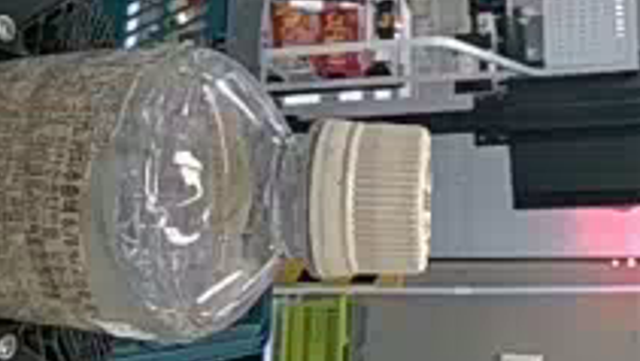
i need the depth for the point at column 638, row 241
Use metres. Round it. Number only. 1.97
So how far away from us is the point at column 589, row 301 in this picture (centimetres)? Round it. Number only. 197
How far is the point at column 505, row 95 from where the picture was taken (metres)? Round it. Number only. 1.42
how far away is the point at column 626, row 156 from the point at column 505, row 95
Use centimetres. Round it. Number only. 28
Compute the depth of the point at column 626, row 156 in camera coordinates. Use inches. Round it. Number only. 53
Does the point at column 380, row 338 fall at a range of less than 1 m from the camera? No
